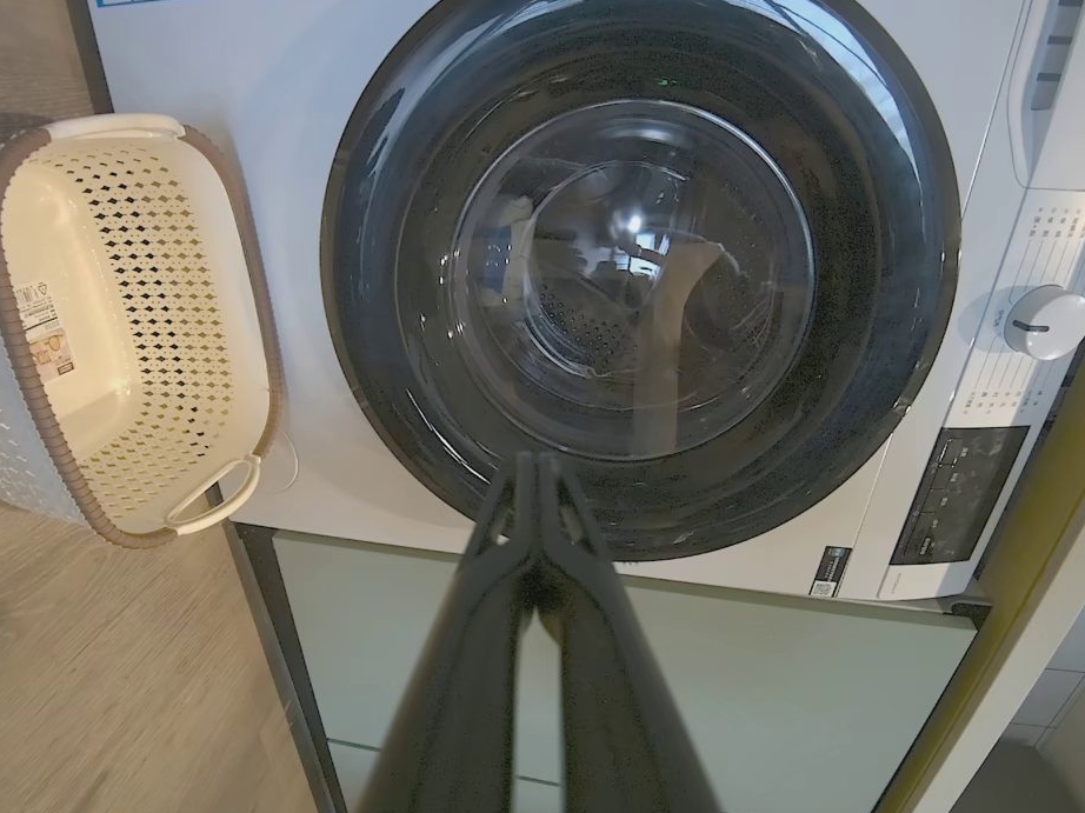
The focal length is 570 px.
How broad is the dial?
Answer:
5.7 centimeters.
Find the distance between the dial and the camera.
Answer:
40.3 centimeters.
